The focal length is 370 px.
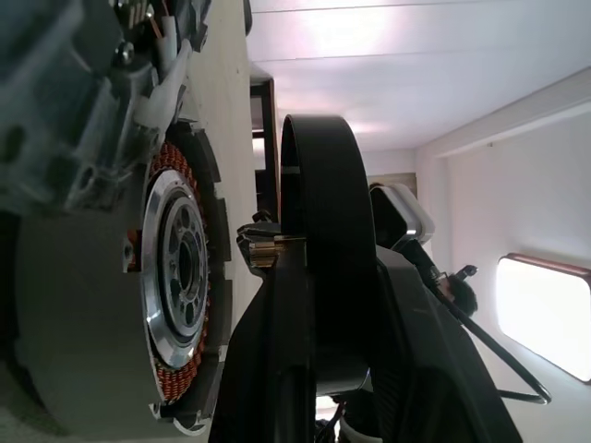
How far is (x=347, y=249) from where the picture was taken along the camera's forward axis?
0.08 m

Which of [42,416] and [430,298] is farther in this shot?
[42,416]

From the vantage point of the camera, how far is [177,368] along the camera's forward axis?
144 millimetres

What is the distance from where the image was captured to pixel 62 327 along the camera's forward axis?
0.10 meters

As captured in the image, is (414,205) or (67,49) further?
(414,205)

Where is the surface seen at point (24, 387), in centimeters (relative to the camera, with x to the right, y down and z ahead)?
(-7.4, 4.4, 10.0)

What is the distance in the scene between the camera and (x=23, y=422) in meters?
0.10

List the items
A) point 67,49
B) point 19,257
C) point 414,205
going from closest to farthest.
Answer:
point 67,49, point 19,257, point 414,205

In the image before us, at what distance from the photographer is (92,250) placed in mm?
94

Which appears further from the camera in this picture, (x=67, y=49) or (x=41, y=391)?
(x=41, y=391)

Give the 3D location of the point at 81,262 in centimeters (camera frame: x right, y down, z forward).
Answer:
(-5.4, 0.9, 9.3)

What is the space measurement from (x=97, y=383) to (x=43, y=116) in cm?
7.7

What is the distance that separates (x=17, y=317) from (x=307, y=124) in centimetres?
9.0

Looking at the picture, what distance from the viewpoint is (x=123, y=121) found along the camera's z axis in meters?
0.08

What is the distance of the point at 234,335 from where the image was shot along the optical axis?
0.223 feet

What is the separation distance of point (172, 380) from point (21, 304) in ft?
0.22

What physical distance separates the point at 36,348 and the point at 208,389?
8.6cm

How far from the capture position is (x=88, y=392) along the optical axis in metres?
0.10

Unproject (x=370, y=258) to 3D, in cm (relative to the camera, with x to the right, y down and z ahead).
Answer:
(1.6, 0.7, 7.8)

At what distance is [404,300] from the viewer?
0.07m

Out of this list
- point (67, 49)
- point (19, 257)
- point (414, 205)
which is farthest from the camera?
point (414, 205)

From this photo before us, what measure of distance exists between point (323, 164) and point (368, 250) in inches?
0.93
